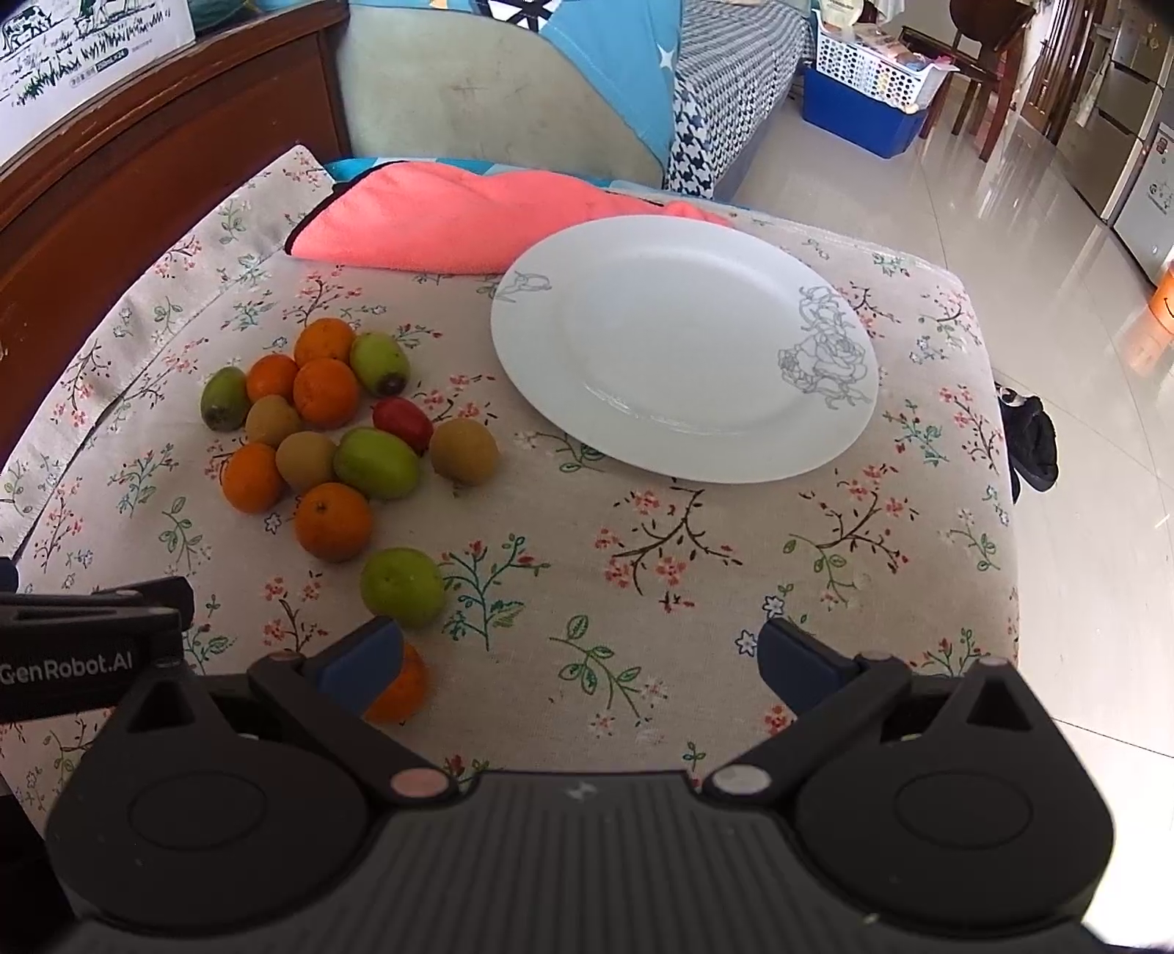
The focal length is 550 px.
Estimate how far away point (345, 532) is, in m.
0.196
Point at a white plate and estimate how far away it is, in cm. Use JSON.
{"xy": [682, 351], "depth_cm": 26.9}
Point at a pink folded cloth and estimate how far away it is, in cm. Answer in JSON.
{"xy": [454, 219], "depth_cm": 30.4}
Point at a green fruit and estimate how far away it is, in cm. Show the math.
Position in the image: (403, 587)
Edge pixels: (363, 566), (446, 605)
Size in the image = sqrt((446 - 363)**2 + (605 - 566)**2) = 92 px
True size ~ 3.2 cm
Depth = focal length * true size / size in the image = 550 * 3.2 / 92 = 19.1 cm
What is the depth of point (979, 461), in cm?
24.6
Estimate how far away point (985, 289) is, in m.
0.922
